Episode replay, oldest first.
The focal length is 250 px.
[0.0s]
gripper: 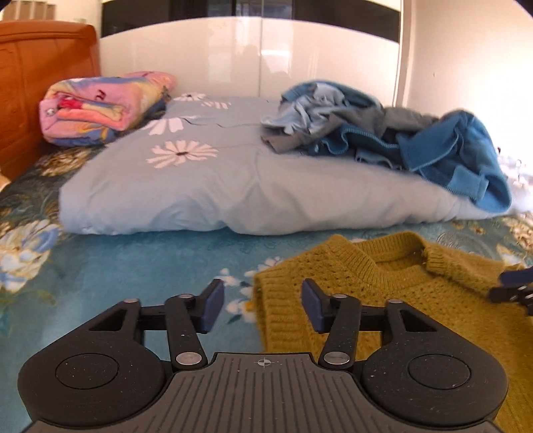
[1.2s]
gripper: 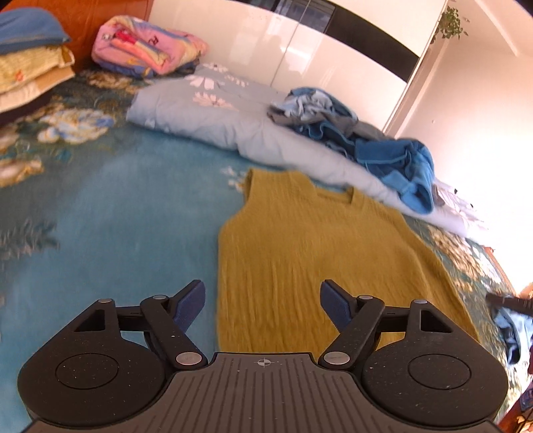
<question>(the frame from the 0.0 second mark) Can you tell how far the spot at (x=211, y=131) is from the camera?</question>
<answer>0.541 metres</answer>
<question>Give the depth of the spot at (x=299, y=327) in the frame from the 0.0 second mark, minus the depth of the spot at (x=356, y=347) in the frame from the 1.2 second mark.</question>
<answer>0.138 metres</answer>
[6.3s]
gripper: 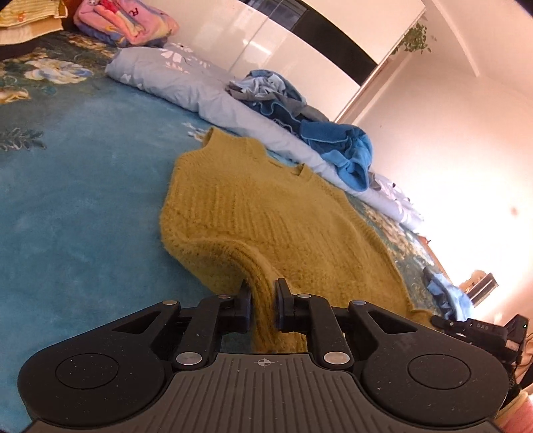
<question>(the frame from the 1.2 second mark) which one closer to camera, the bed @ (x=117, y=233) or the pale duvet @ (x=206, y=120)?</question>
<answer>the bed</answer>
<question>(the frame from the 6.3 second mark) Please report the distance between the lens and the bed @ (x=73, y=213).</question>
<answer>0.173 metres</answer>
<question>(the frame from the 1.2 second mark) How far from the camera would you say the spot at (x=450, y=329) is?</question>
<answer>0.065 metres</answer>
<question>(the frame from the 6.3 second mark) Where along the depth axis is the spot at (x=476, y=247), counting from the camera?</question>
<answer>1.605 metres</answer>
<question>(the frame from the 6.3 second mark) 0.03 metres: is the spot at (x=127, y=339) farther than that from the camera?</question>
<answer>yes</answer>
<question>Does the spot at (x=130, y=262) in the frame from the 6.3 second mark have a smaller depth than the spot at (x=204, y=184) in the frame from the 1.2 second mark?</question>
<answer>yes</answer>
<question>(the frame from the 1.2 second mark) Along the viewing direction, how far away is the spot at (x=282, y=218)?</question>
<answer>0.370 metres</answer>
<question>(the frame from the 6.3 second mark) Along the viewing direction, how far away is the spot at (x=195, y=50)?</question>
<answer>1.436 metres</answer>
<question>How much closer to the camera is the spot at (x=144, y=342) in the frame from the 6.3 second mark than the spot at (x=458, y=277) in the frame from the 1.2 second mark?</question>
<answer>0.420 metres</answer>
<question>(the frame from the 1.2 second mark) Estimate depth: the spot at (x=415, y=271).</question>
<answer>0.367 metres</answer>
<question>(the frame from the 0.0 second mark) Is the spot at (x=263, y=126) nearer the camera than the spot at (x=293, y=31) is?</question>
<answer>yes</answer>
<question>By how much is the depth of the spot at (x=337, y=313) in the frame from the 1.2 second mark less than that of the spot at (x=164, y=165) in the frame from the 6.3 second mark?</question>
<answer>0.207 metres</answer>
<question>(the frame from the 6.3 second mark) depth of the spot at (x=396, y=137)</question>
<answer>2.741 metres</answer>
